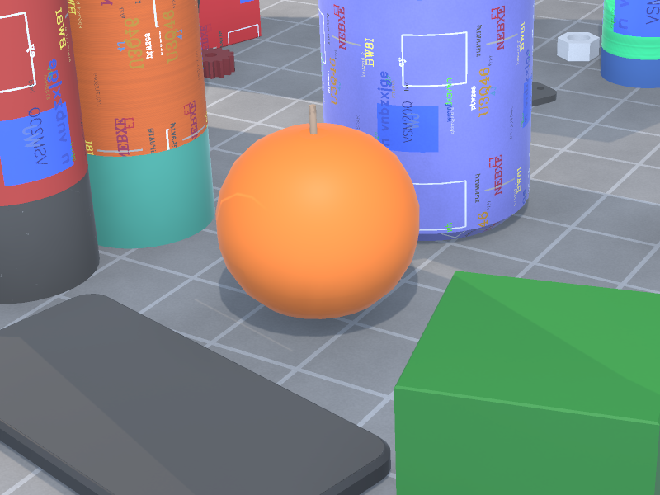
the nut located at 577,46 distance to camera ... 0.73 m
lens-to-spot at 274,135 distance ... 0.48 m
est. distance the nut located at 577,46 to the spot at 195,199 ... 0.27 m
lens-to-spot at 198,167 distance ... 0.55 m
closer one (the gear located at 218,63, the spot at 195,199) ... the spot at 195,199
